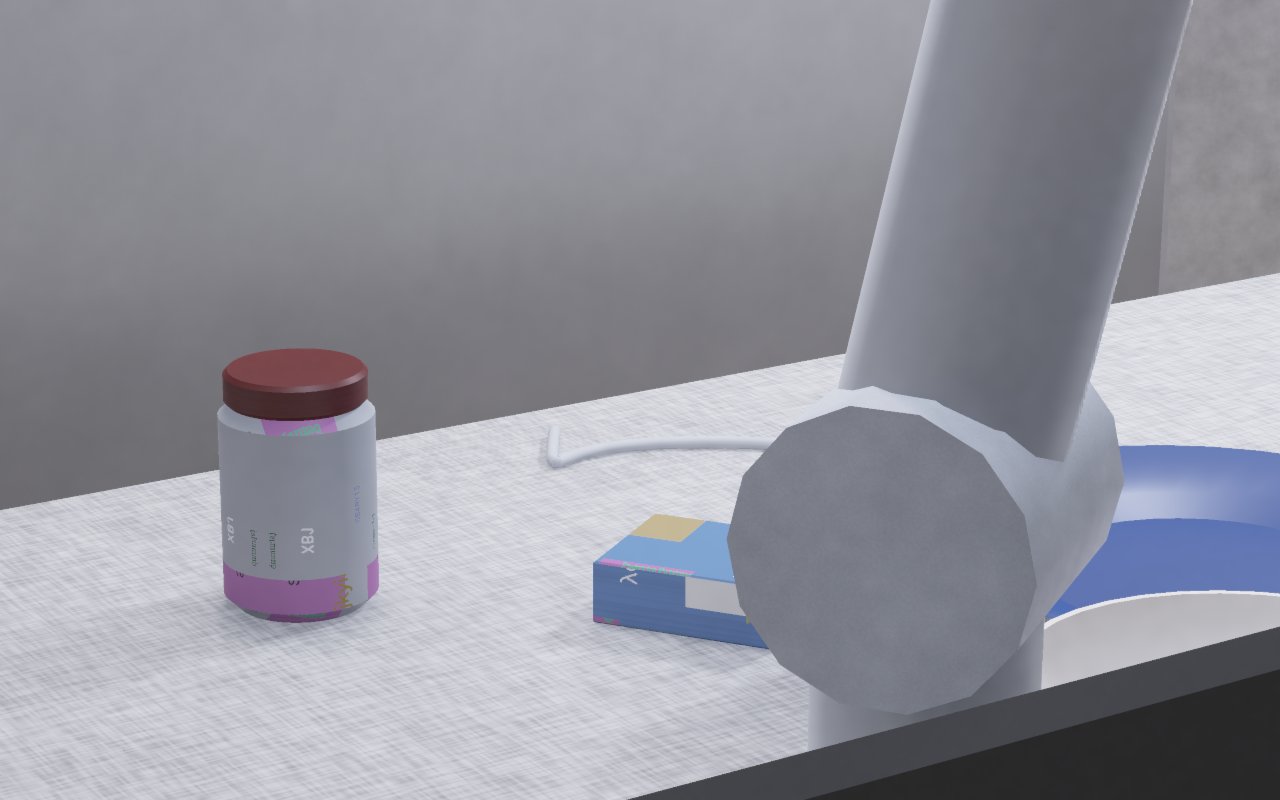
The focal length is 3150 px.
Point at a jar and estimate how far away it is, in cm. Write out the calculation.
Location: (298, 485)
Endpoints: (294, 348), (301, 622)
Size in the image = √((301 - 294)² + (622 - 348)²) = 274 px
Actual size ≈ 11.8 cm
Depth = focal length · actual size / size in the image = 3150 · 11.8 / 274 = 135.7 cm
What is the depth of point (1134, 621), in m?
1.235
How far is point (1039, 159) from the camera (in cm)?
92.8
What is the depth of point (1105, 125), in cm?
92.8
